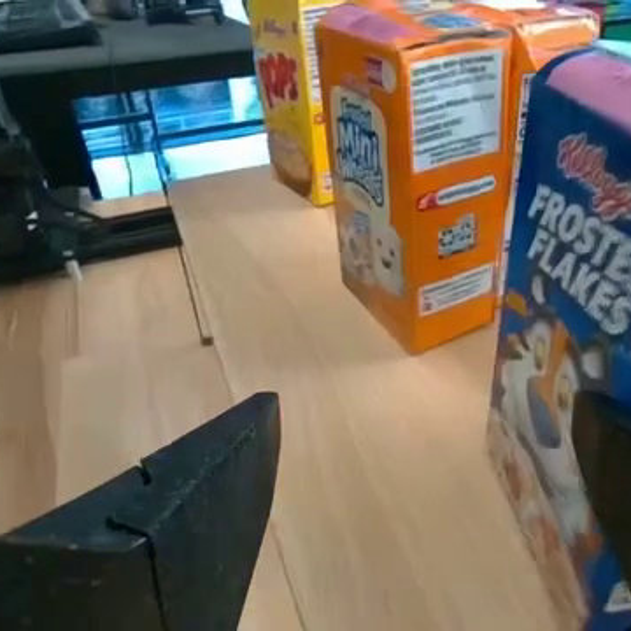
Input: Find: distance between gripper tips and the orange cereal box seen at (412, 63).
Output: around 4.6 in
